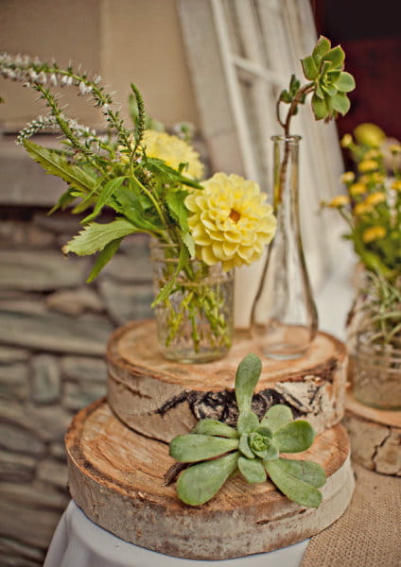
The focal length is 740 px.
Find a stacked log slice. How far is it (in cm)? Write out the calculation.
Pixel: (180, 525)
Edge pixels: (69, 474), (339, 514)
Apparent span = √((339 − 69)² + (514 − 474)²) = 273 px
Real span ≈ 24.7 cm
Depth = focal length × real span ÷ apparent span = 740 × 24.7 ÷ 273 = 67.0 cm
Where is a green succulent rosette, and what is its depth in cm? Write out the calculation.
Pixel: (249, 449)
Edge pixels: (169, 449), (311, 443)
Apparent span = √((311 − 169)² + (449 − 443)²) = 142 px
Real span ≈ 12.9 cm
Depth = focal length × real span ÷ apparent span = 740 × 12.9 ÷ 142 = 67.2 cm
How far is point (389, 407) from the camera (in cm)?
82.4
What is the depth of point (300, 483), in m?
0.657
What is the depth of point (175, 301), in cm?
77.3
